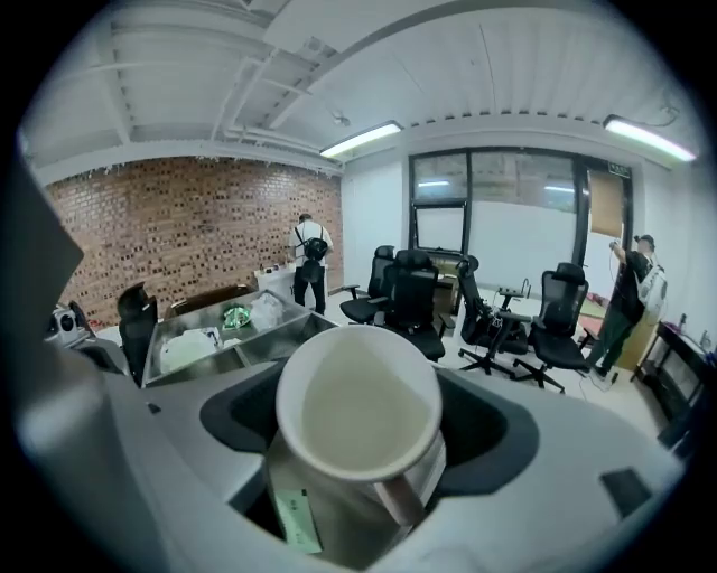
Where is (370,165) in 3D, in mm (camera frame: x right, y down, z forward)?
(201, -2105, 2638)

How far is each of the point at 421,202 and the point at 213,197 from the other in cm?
303.3

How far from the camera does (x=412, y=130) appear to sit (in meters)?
1.87

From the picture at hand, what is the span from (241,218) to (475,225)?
10.887 ft

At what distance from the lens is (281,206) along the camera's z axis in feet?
7.80

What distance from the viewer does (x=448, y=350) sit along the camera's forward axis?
1.74 metres

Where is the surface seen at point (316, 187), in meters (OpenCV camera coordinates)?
(-0.766, -1.728, 2.754)

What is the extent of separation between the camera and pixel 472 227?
2130mm

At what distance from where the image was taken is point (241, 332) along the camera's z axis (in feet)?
1.59

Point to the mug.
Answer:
(360, 406)

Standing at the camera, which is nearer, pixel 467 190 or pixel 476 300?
pixel 476 300

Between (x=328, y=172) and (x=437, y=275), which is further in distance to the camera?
(x=328, y=172)

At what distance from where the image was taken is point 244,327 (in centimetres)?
52.1

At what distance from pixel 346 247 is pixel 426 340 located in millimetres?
2604

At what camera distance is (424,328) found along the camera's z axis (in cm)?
148.6

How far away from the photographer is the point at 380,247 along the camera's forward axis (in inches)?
79.54

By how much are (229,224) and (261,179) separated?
0.81 metres

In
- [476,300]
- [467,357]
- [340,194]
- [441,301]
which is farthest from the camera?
[340,194]
